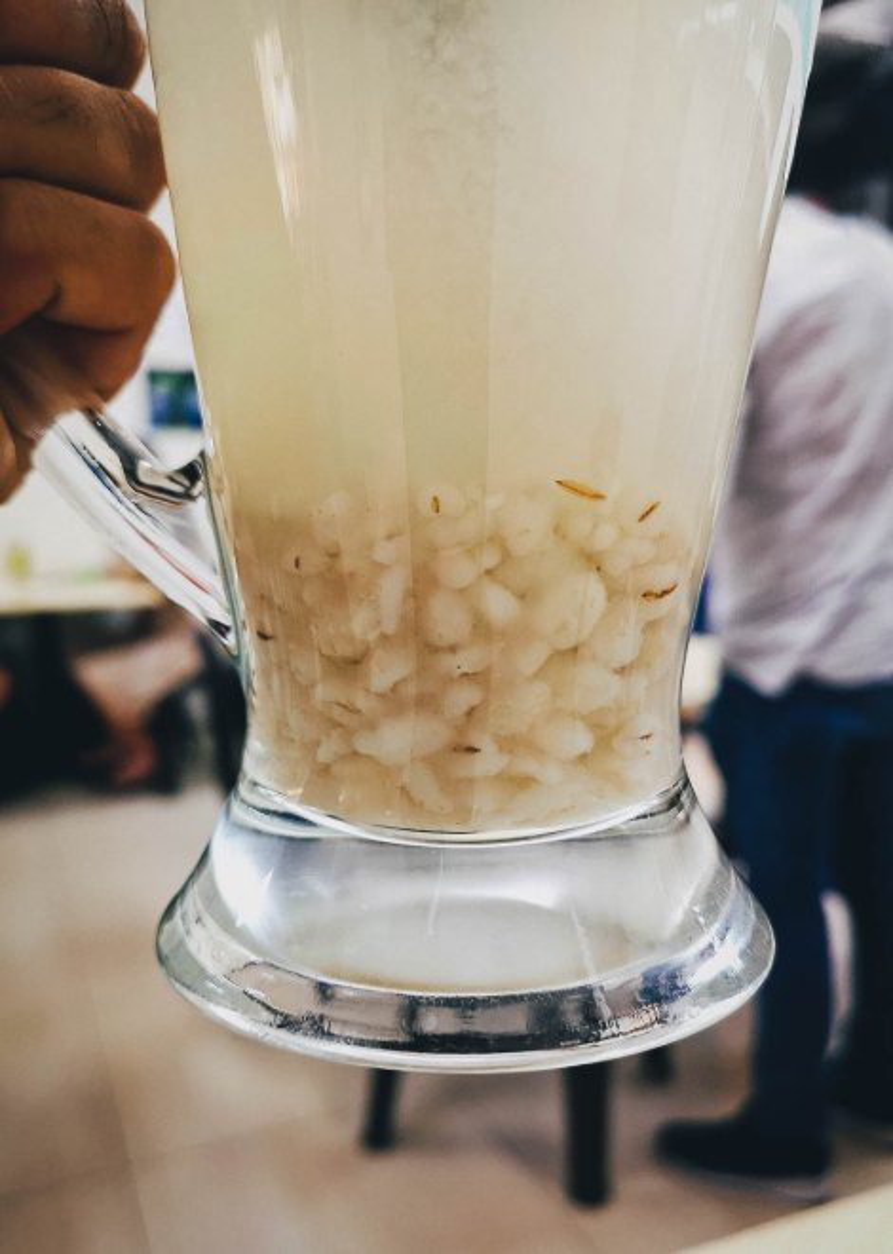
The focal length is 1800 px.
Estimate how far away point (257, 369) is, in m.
0.664
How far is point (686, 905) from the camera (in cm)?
68.4
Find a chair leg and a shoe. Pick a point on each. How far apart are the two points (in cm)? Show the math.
Chair leg: at (588, 1133), depth: about 270.4 cm
Shoe: at (749, 1158), depth: about 277.0 cm
Gap across the image: about 26.1 cm
Depth gap = 277.0 - 270.4 = 6.6 cm
Straight-line distance = sqrt(gap across the image^2 + depth gap^2) = sqrt(26.1^2 + 6.6^2) = 26.9 cm
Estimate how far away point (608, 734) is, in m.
0.673
